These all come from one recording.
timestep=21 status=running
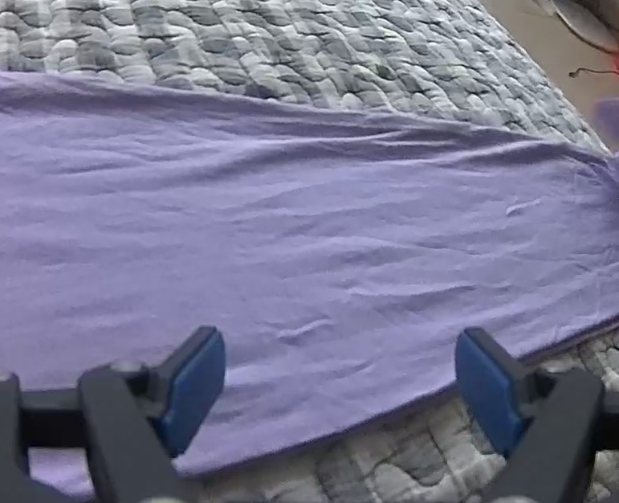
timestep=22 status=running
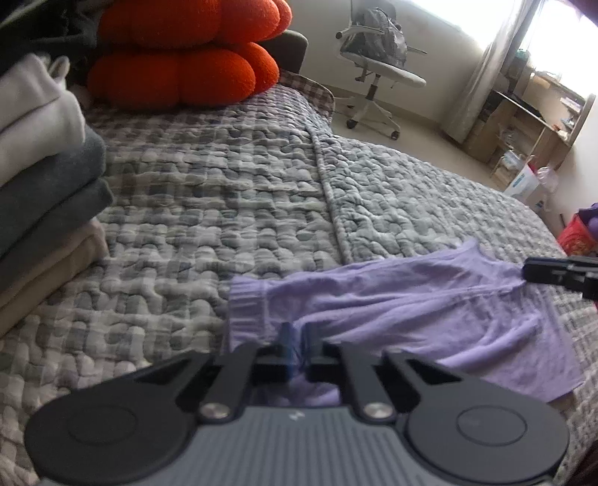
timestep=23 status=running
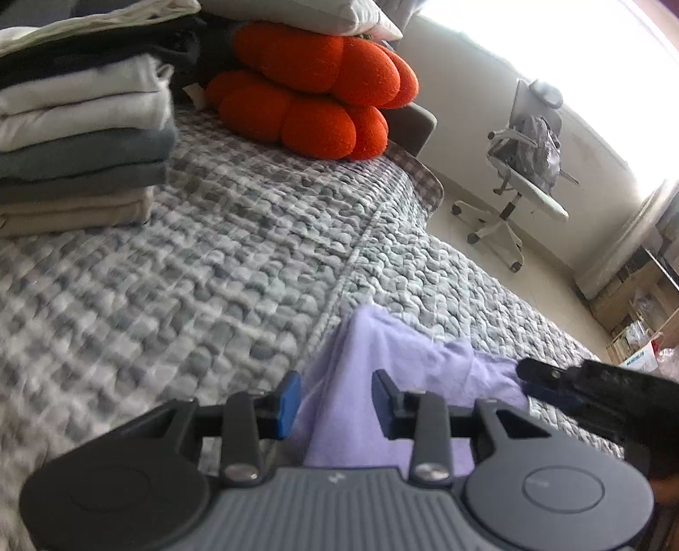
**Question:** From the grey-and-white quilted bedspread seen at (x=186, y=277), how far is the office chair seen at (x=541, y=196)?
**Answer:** approximately 171.1 cm

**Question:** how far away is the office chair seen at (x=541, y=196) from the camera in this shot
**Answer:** approximately 142.4 cm

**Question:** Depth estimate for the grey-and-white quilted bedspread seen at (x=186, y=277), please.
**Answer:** approximately 25.4 cm

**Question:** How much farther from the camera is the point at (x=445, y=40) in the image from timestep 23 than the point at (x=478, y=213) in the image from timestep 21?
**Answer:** 141.5 cm

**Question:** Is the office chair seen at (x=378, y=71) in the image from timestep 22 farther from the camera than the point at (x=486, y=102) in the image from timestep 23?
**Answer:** no

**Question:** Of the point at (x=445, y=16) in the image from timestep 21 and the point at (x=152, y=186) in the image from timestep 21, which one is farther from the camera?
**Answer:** the point at (x=445, y=16) in the image from timestep 21

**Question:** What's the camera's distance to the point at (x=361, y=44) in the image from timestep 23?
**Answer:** approximately 46.1 cm

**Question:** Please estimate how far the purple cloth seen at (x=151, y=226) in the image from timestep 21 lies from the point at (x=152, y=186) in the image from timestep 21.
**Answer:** approximately 2.0 cm

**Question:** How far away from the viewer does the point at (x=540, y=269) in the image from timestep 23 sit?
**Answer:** approximately 200.9 cm

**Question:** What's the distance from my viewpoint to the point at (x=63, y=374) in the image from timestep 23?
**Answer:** approximately 14.5 cm

